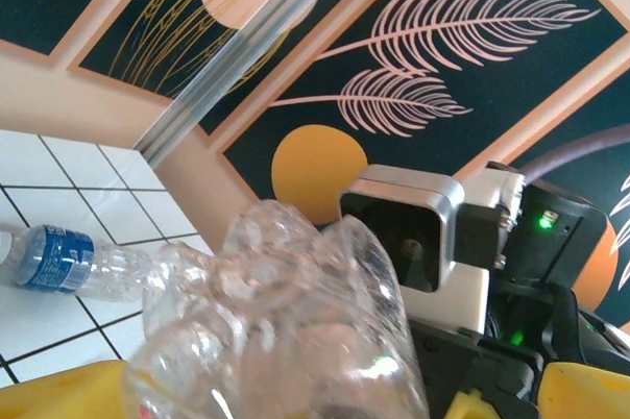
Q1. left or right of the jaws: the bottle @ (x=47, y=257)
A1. left

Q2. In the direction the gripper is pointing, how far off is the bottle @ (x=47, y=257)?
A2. 26 centimetres

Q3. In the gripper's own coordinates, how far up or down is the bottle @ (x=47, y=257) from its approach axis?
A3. down 12 centimetres

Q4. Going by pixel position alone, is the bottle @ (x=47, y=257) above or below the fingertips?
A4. above

